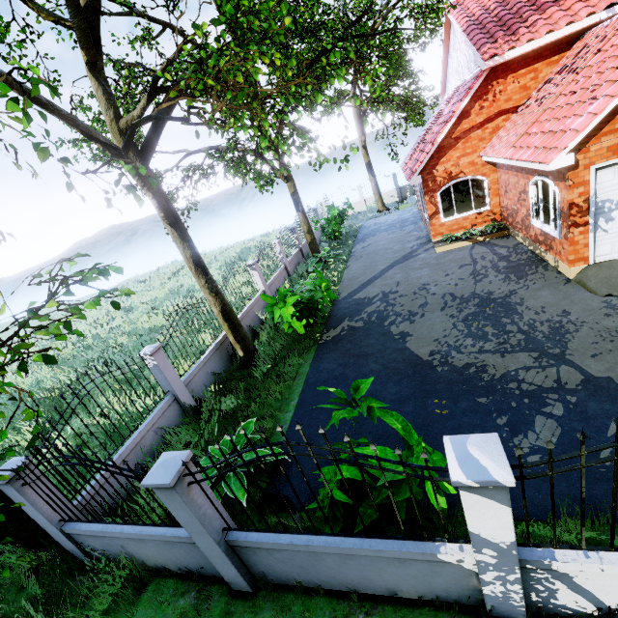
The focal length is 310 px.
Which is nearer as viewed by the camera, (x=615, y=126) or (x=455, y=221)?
(x=615, y=126)

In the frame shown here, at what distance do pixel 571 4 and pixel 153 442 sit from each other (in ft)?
61.1

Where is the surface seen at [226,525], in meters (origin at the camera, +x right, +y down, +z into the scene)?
(-1.09, 2.87, 4.10)

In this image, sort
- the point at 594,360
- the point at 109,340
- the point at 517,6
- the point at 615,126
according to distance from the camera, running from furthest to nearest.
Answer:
the point at 109,340 → the point at 517,6 → the point at 615,126 → the point at 594,360

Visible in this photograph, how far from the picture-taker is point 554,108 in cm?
895

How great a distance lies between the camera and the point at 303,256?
771 inches

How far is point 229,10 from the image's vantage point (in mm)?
3705

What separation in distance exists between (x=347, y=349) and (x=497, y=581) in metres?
6.63

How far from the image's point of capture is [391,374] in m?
7.67

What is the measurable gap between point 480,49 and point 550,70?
2.59 meters

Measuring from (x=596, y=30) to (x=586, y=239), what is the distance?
291 inches

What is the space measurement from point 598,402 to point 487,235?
9619 mm

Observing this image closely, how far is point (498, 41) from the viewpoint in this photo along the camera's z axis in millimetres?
11117

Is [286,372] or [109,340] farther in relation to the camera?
[109,340]

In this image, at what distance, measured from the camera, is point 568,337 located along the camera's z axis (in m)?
6.75

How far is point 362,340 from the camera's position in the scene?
31.2ft

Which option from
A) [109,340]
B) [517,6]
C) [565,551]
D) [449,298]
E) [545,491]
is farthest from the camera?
[109,340]

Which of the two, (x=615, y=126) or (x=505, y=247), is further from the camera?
(x=505, y=247)

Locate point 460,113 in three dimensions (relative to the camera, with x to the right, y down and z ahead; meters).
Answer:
(6.00, -7.76, 12.27)

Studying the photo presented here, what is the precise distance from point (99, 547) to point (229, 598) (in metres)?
2.57

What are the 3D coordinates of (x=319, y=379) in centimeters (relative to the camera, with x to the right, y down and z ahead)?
(28, 193, 852)

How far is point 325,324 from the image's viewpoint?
446 inches

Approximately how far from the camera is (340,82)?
451 cm
